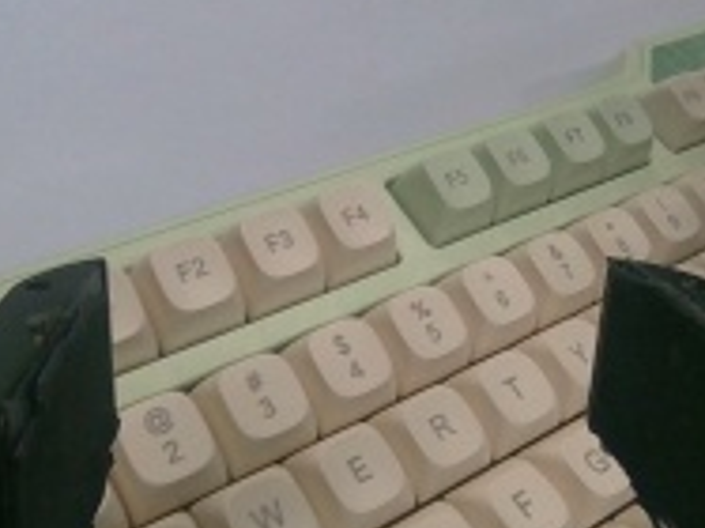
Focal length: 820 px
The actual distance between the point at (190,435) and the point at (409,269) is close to 6.4 cm.
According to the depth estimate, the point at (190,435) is 13.2 cm from the camera.
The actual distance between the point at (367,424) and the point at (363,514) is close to 1.7 cm.
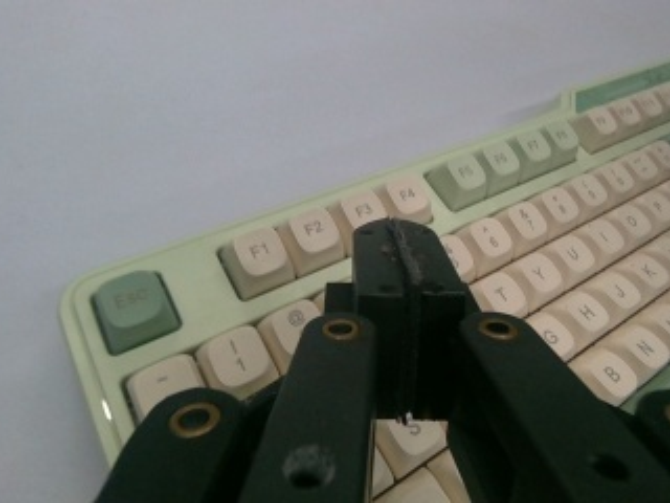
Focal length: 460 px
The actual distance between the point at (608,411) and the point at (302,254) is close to 9.8 cm.
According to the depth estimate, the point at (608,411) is 5.5 cm from the camera.
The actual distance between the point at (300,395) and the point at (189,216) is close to 14.3 cm.
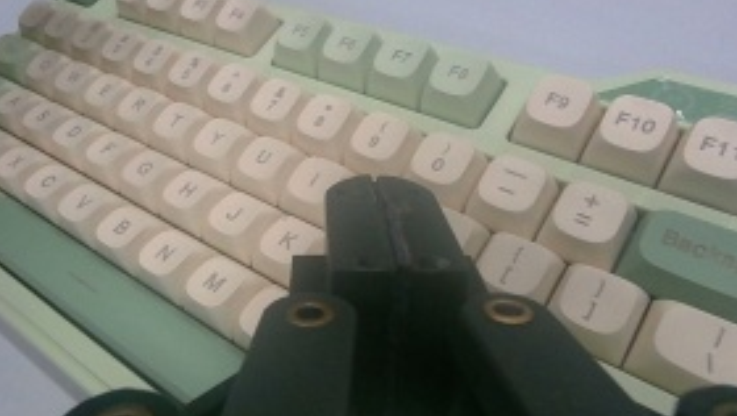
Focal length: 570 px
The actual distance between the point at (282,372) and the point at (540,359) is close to 2.9 cm.
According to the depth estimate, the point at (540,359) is 6.5 cm from the camera.
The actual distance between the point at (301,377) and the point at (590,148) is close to 11.0 cm.
